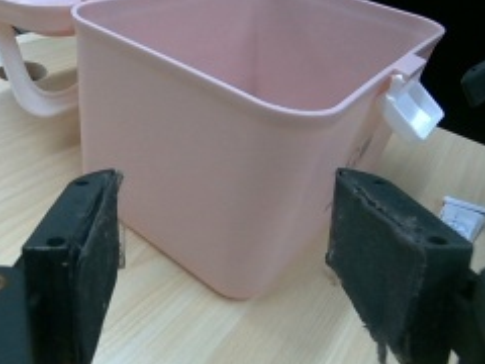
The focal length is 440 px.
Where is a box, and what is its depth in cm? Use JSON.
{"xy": [237, 140], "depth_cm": 18.9}
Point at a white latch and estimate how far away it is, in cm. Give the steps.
Location: (413, 112)
Edge pixels: (390, 79), (426, 136)
Apparent span = sqrt((426 - 390)^2 + (136 - 79)^2) = 67 px
True span: about 3.6 cm
Depth = focal length * true span / apparent span = 440 * 3.6 / 67 = 23.6 cm
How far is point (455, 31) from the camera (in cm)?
77.2
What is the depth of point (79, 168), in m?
0.330
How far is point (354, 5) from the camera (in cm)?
33.6
